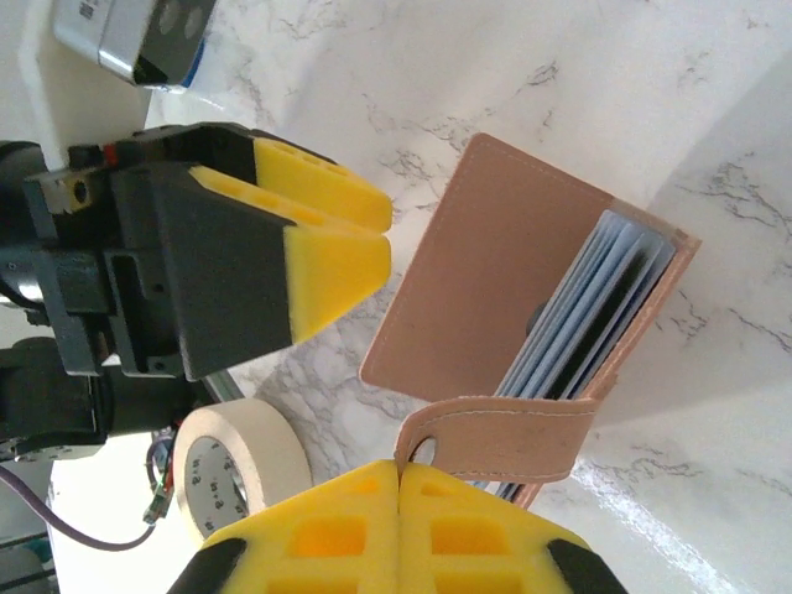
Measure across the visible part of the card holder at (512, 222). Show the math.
Real size ≈ 7.6 cm
Edges: (403, 278), (614, 382)
Size in the image = √((614 − 403)² + (382 − 278)²) = 235 px
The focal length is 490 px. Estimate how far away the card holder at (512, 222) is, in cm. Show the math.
Distance = focal length × real size / size in the image = 490 × 7.6 / 235 = 15.8 cm
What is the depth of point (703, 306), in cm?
16.3
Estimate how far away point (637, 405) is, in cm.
17.7
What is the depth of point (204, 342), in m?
0.14
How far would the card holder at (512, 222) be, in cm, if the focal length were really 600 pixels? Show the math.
Distance = focal length × real size / size in the image = 600 × 7.6 / 235 = 19.4 cm
